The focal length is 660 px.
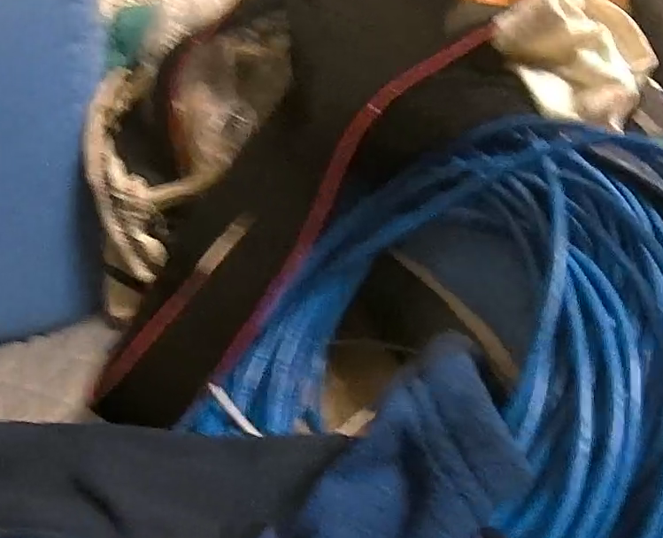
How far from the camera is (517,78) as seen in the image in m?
0.379

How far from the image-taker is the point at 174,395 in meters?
0.360

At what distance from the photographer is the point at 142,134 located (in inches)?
20.03

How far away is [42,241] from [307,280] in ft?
0.832

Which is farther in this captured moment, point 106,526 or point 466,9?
point 466,9

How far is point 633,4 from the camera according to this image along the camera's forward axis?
0.663 metres

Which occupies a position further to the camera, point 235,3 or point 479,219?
point 235,3

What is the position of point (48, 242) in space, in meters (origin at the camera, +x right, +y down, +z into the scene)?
(-0.234, -0.029, 0.513)

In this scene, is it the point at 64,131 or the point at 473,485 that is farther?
the point at 64,131

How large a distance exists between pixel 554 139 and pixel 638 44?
6.63 inches

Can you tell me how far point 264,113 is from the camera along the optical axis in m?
0.479

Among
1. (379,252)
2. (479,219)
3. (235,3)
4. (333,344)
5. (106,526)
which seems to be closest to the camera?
(106,526)

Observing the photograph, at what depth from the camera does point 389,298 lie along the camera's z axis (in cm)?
41.8

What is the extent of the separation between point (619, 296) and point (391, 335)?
0.635 feet

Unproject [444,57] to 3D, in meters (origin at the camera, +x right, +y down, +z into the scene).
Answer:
(0.070, -0.138, 0.405)

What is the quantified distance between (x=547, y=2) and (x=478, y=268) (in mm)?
179

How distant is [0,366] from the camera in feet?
1.577

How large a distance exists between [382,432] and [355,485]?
21 mm

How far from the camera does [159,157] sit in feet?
1.631

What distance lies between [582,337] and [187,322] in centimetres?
21.9

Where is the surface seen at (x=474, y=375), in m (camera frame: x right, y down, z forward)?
(0.048, 0.036, 0.219)

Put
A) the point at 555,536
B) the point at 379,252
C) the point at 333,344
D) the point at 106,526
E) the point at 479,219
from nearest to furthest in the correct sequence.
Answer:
the point at 555,536 < the point at 106,526 < the point at 479,219 < the point at 379,252 < the point at 333,344

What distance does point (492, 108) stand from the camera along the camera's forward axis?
356 millimetres
